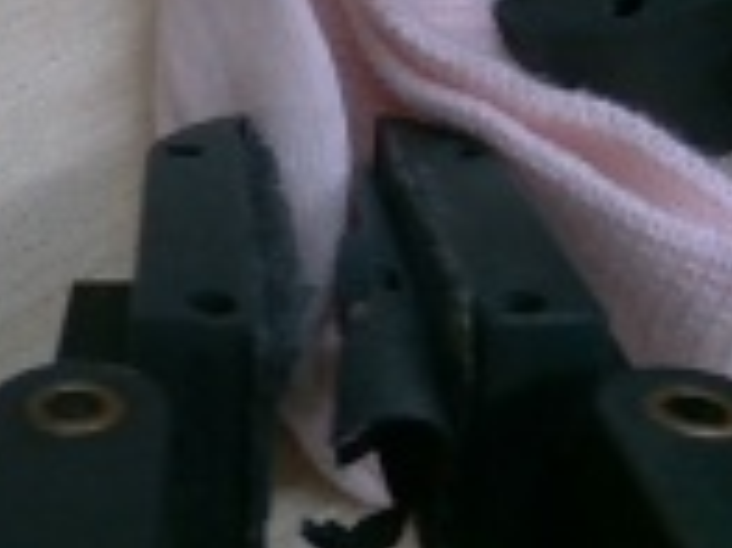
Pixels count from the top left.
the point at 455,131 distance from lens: 3.7 inches
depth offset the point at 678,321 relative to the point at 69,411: 1.3 inches
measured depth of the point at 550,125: 3.7 inches
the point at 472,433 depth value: 2.9 inches
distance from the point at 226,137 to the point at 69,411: 1.2 inches
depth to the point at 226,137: 3.5 inches
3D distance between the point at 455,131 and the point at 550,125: 0.3 inches
